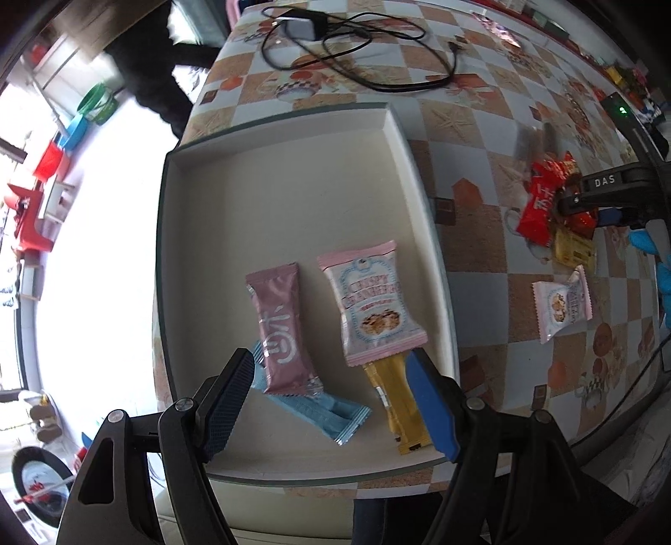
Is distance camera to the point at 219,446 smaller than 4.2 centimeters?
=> No.
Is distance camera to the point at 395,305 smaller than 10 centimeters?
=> No.
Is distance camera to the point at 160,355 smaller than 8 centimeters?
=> No.
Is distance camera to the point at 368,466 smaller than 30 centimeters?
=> Yes.
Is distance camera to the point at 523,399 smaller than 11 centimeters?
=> No.
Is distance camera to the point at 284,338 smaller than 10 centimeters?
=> No.
